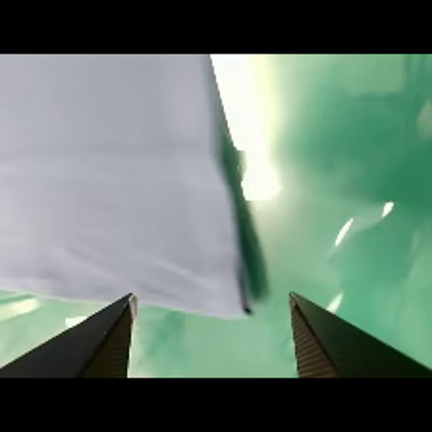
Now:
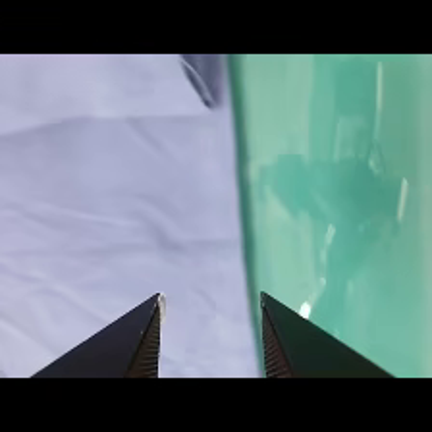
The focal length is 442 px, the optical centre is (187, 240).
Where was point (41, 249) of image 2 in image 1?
out of view
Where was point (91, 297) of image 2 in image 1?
[43, 95]
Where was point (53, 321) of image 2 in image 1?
[11, 142]
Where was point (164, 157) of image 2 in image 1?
out of view
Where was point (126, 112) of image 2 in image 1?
out of view
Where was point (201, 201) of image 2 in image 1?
out of view
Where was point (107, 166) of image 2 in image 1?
out of view
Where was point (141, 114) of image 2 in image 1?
out of view
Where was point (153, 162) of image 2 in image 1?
out of view
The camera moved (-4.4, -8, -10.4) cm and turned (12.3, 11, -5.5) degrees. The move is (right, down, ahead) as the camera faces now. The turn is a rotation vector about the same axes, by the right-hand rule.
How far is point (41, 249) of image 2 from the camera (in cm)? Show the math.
Same point in image 1: out of view, so can't triangulate
Depth by eye ≈ 33.4 cm
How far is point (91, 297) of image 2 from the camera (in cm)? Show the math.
Same point in image 1: (43, 95)
Lens distortion: small
Corrected for the turn = (43, 95) rotated by (-12.3, -11, 5.5) degrees = (-37, 170)
Parallax in x = -37 − 91 = -128 px
Pixels from centre = -37 − 187 = -224 px
Depth = (focal length × move right − pixels from centre × move ahead) / parallax = (442 × (-4.4) − (-224) × (-10.4)) / (-128) = (-1944.8 − 2329.6) / (-128) = -4274.4 / (-128) = 33.4 cm
